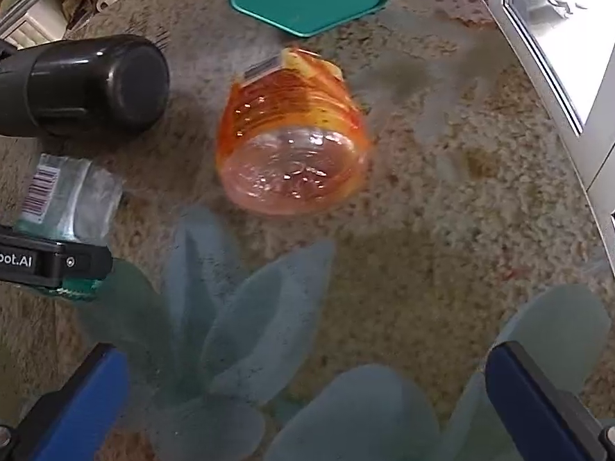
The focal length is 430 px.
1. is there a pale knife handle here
no
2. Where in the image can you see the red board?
no red board in this image
3. Where in the image can you see the speckled table?
445,238
4. Where in the image can you see the orange cut bottle?
293,134
